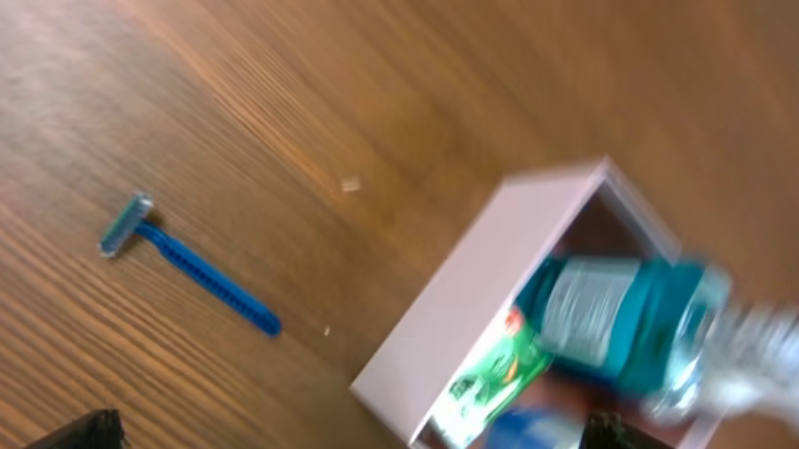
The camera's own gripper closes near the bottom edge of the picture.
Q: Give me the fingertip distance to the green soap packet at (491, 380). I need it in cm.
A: about 22.7 cm
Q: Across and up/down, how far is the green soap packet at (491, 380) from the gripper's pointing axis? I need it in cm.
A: right by 8.8 cm; down by 12.5 cm
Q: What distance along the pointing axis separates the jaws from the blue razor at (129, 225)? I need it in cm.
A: about 18.2 cm
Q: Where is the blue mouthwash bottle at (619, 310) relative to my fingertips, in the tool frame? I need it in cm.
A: right by 15.3 cm; down by 7.0 cm; forward by 16.2 cm
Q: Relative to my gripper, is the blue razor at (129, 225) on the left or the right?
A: left
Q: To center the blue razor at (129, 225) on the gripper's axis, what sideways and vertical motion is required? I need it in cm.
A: left by 12.7 cm; down by 2.6 cm
